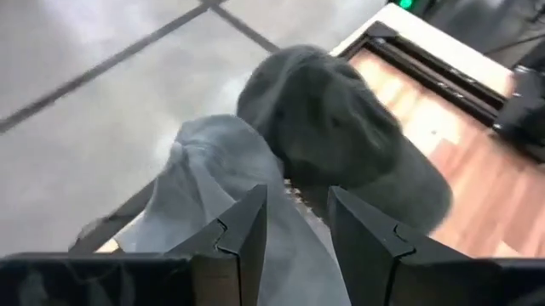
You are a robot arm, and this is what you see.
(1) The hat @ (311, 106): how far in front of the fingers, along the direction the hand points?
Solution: 19 cm.
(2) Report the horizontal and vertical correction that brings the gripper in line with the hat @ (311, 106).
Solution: Right: 3 cm, up: 0 cm.
